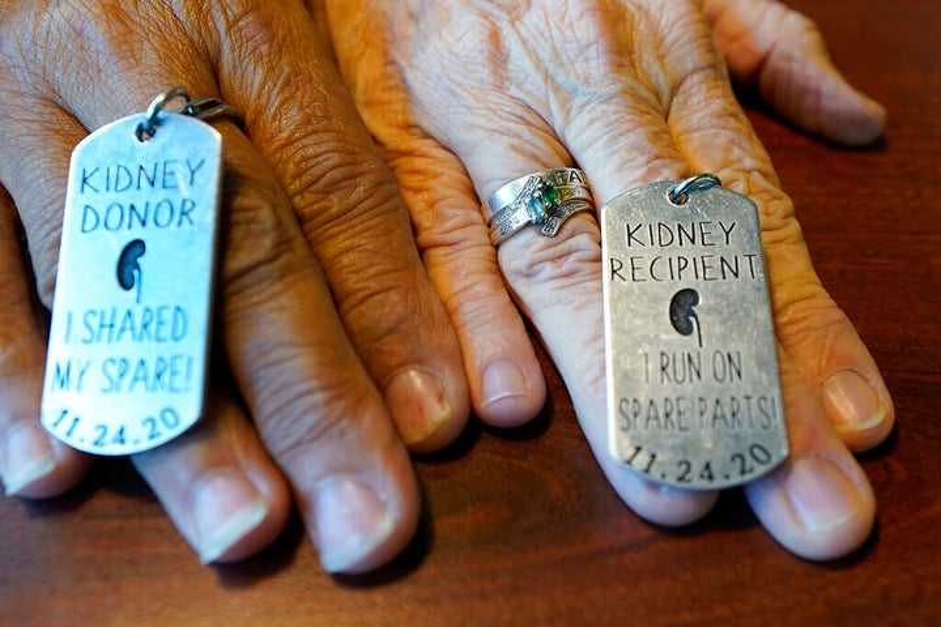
| the ring located at (537, 203) overall length | 0.019 meters |
